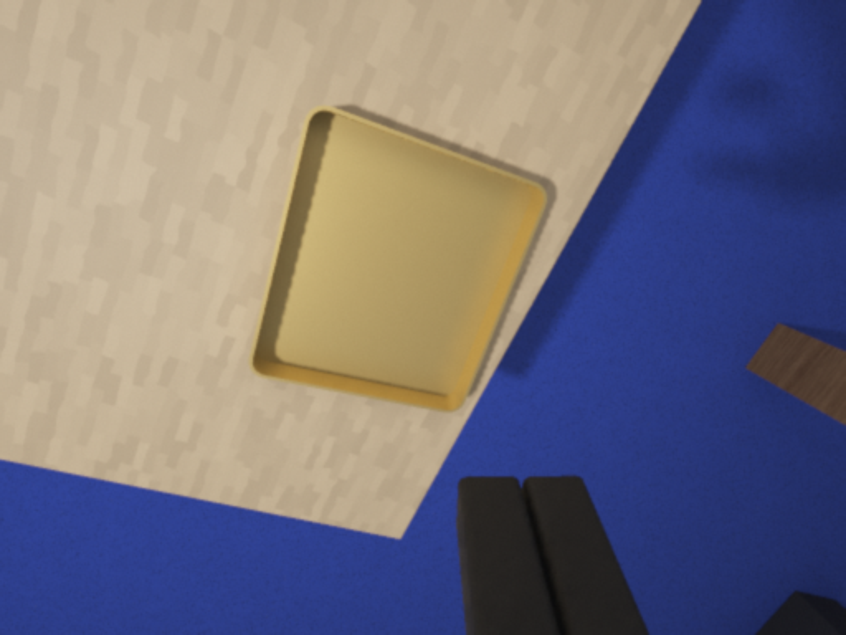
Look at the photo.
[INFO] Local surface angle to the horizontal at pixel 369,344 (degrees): 0
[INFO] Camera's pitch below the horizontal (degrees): 65
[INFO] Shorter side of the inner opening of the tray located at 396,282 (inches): 8.6
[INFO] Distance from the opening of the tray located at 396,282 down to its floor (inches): 1.1
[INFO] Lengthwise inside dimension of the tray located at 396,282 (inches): 9.7
